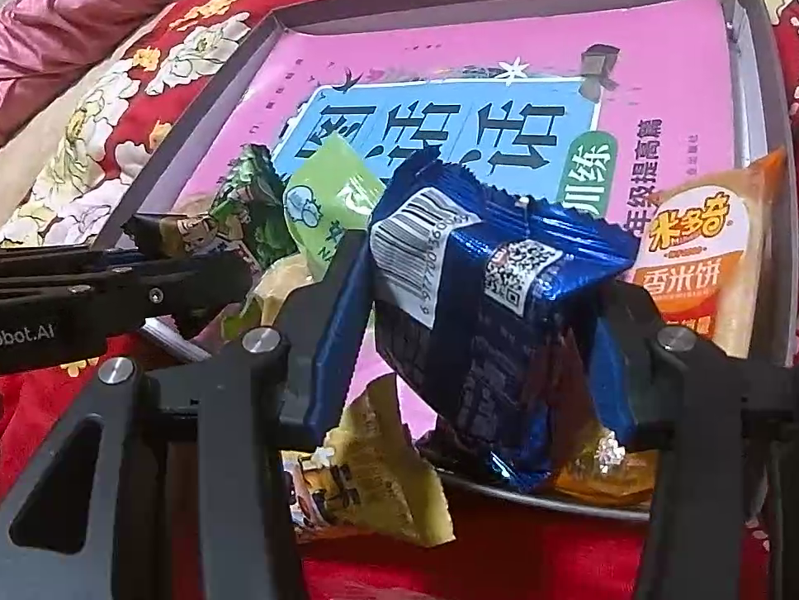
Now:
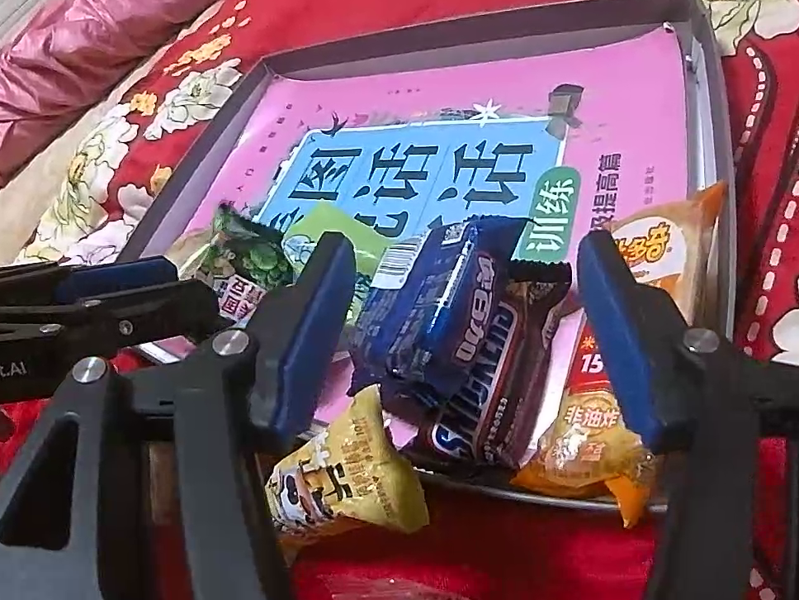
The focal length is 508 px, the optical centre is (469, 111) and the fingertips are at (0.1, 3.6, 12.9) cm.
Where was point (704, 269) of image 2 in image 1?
[764, 247]
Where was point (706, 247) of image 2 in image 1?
[766, 222]
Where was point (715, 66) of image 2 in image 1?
[765, 31]
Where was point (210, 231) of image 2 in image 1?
[215, 195]
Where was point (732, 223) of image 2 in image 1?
[793, 197]
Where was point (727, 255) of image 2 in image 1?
[787, 233]
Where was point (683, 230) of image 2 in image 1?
[744, 201]
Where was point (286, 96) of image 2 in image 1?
[295, 50]
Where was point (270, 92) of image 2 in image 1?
[279, 46]
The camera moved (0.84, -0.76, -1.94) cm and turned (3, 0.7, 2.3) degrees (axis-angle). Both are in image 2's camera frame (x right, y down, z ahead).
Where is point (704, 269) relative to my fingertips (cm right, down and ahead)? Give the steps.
Same point in image 1: (764, 247)
Lens distortion: too large to triangulate
Depth ≈ 12.3 cm
Right of the camera ≈ 6.4 cm
Down from the camera ≈ 4.3 cm
Offset = (right, down, depth) - fingertips = (6.4, 4.3, 12.3) - (0.1, 3.6, 12.9) = (6.3, 0.7, -0.6) cm
Would closing now pinch that exact spot? no
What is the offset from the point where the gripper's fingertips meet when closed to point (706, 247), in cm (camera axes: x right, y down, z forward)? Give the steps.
Same point in image 1: (766, 222)
Lens distortion: too large to triangulate
Depth ≈ 12.6 cm
Right of the camera ≈ 6.6 cm
Down from the camera ≈ 3.8 cm
Offset = (right, down, depth) - fingertips = (6.6, 3.8, 12.6) - (0.1, 3.6, 12.9) = (6.5, 0.2, -0.3) cm
Would closing now pinch that exact spot? no
